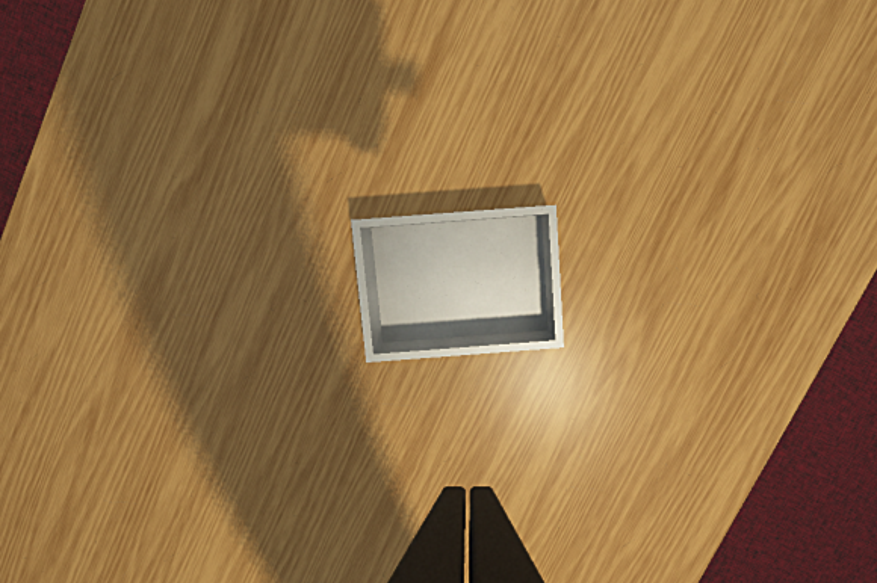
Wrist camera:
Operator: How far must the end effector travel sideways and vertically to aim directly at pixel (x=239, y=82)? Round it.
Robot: Left 17 centimeters and up 16 centimeters.
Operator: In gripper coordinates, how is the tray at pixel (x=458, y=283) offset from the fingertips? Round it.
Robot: Left 1 centimeter, up 1 centimeter and forward 26 centimeters.
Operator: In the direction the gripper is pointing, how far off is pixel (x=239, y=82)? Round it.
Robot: Around 27 centimeters.
